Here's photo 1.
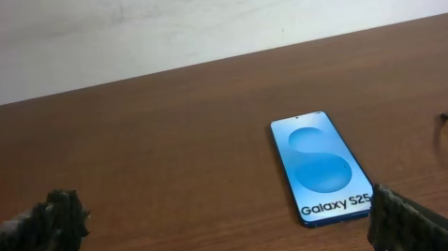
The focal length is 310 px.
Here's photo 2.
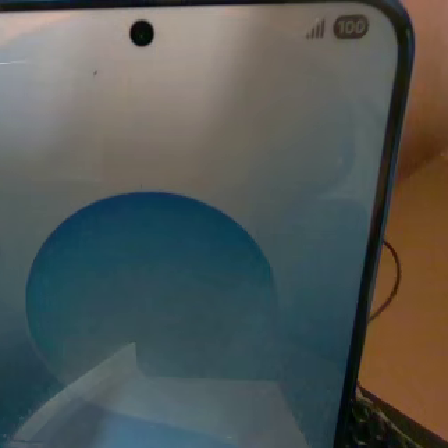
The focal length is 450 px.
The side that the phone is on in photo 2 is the left.
